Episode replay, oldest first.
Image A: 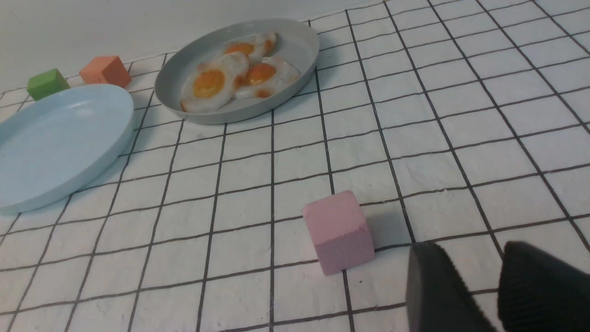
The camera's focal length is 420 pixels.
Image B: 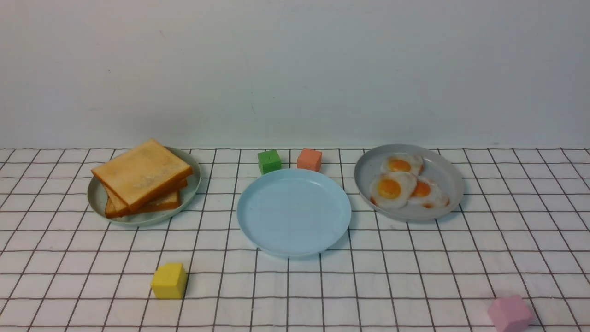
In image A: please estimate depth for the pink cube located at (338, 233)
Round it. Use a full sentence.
The distance between the lens and the pink cube located at (338, 233) is 10 inches.
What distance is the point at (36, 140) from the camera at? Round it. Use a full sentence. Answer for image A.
The distance between the lens and the point at (36, 140) is 19 inches.
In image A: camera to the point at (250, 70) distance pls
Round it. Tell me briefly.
The point at (250, 70) is at a depth of 18 inches.
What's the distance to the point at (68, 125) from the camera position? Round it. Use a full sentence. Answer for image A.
By my estimate, the point at (68, 125) is 19 inches from the camera.
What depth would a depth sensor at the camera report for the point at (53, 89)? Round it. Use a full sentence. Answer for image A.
From where the picture was taken, the point at (53, 89) is about 20 inches away.
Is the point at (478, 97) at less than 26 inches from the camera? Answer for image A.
Yep.
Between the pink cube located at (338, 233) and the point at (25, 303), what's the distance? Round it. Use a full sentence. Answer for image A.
The straight-line distance between the pink cube located at (338, 233) and the point at (25, 303) is 10 inches.
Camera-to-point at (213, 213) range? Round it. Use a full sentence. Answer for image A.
The estimated depth of the point at (213, 213) from the camera is 13 inches.
